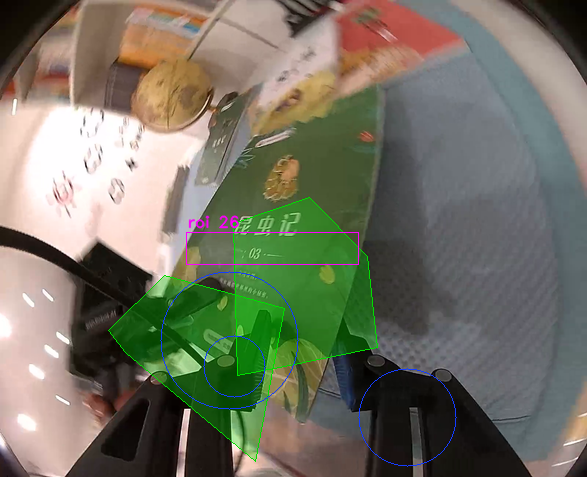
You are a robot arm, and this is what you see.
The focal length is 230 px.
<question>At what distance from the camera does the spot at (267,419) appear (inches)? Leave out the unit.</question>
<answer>8.2</answer>
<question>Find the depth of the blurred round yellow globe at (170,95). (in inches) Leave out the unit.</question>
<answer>13.5</answer>
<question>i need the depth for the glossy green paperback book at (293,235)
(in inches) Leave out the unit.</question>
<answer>5.1</answer>
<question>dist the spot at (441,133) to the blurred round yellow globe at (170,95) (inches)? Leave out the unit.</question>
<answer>20.5</answer>
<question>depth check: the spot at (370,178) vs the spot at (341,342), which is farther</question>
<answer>spot at (370,178)</answer>
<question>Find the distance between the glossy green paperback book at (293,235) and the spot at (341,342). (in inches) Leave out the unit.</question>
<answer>2.6</answer>
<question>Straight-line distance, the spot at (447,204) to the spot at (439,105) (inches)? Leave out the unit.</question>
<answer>3.2</answer>
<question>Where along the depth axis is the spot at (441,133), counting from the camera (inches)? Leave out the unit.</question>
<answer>4.4</answer>
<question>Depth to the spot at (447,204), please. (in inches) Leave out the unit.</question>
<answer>4.4</answer>
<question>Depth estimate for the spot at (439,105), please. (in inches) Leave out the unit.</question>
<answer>4.4</answer>
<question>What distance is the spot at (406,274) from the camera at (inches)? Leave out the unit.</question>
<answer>5.1</answer>
